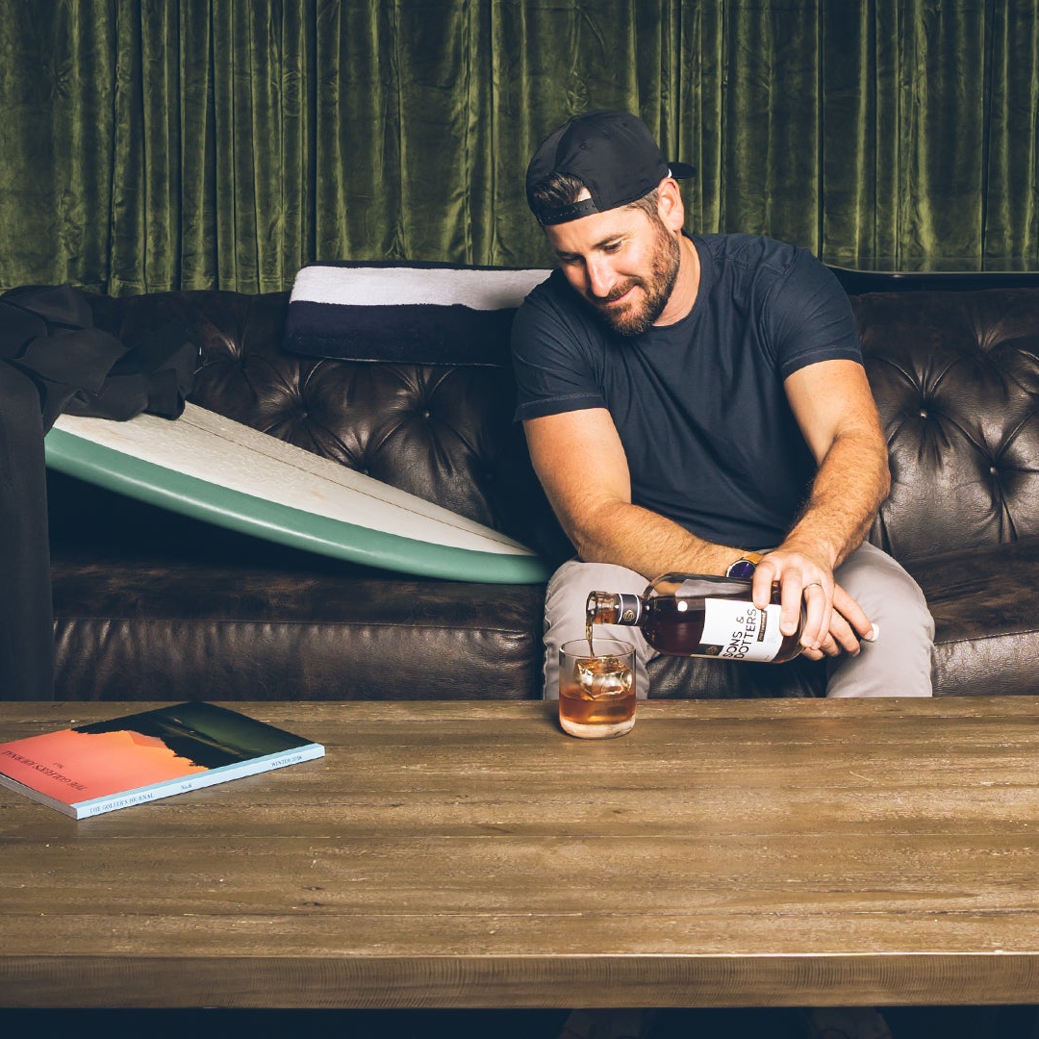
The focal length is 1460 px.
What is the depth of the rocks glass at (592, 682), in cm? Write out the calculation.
Endpoints: (597, 638), (597, 738)
True size ≈ 9.4 cm
Size in pixels = 738 − 638 = 100 px
Depth = focal length × true size ÷ size in pixels = 1460 × 9.4 ÷ 100 = 137.2 cm
